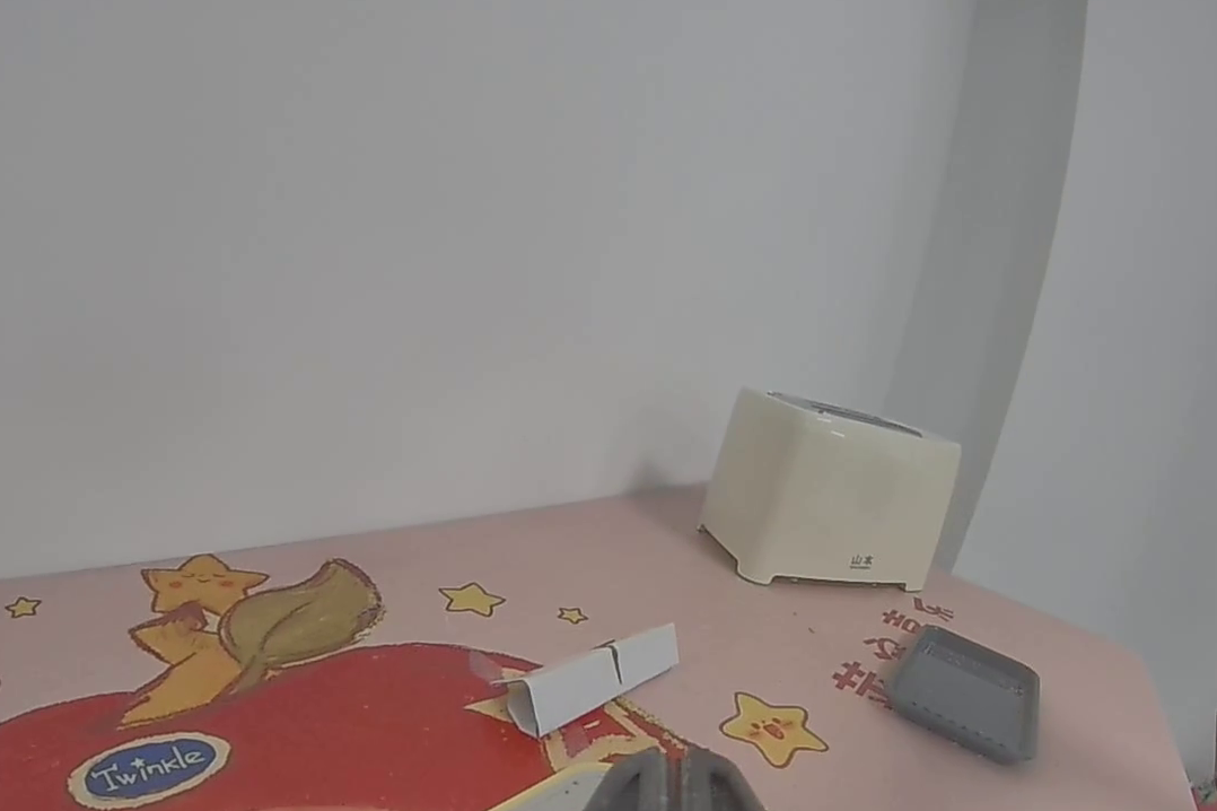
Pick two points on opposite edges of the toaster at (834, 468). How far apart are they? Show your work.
Real size ~ 15.6 cm
Opposite edges: (807, 579), (849, 408)
Size in pixels = sqrt((849 - 807)**2 + (579 - 408)**2) = 176 px
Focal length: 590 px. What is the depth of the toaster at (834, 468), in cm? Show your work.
Distance from the camera = focal length * real size / size in pixels = 590 * 15.6 / 176 = 52.3 cm
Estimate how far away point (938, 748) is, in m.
0.32
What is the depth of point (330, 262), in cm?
32.7
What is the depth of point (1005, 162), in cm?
81.5
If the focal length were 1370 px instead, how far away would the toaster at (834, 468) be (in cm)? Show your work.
Distance from the camera = focal length * real size / size in pixels = 1370 * 15.6 / 176 = 121.4 cm
